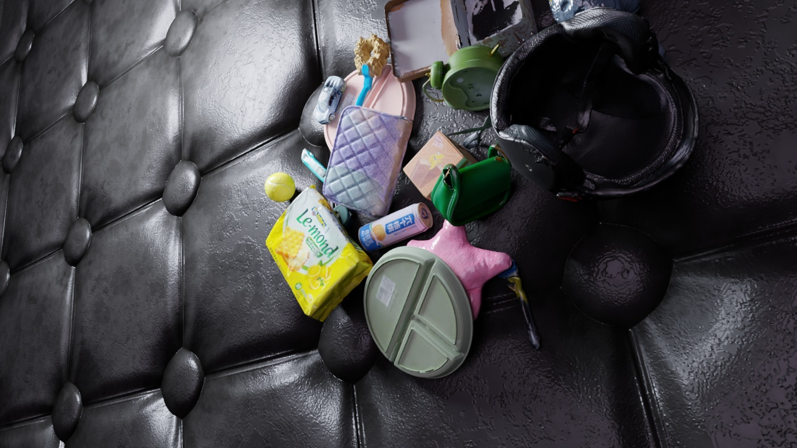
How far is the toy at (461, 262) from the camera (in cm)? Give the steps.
Endpoints: (407, 242), (476, 318)
Real span ≈ 17.2 cm
Span in the image = √((476 − 407)² + (318 − 242)²) = 103 px
Focal length ≈ 570 px
Depth = focal length × real span / span in the image = 570 × 17.2 / 103 = 95.2 cm
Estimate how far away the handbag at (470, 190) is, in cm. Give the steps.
Endpoints: (430, 199), (511, 165)
Real span ≈ 14.2 cm
Span in the image = √((511 − 430)² + (199 − 165)²) = 88 px
Depth = focal length × real span / span in the image = 570 × 14.2 / 88 = 92.0 cm
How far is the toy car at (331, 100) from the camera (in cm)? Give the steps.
Endpoints: (338, 76), (320, 124)
Real span ≈ 10.7 cm
Span in the image = √((338 − 320)² + (124 − 76)²) = 51 px
Depth = focal length × real span / span in the image = 570 × 10.7 / 51 = 119.6 cm
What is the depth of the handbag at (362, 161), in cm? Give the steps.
Endpoints: (379, 112), (352, 210)
Real span ≈ 19.3 cm
Span in the image = √((379 − 352)² + (210 − 112)²) = 102 px
Depth = focal length × real span / span in the image = 570 × 19.3 / 102 = 107.9 cm
